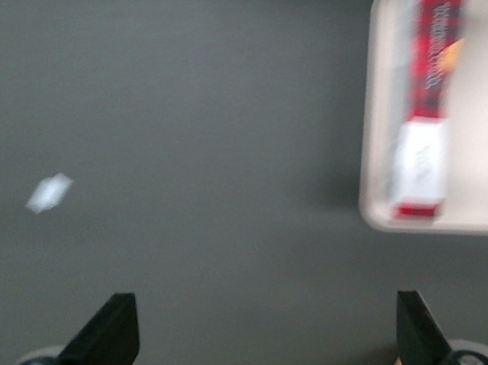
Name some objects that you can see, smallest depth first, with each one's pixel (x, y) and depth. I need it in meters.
- small white object: [419, 167], 0.399 m
- small white object: [50, 191], 0.500 m

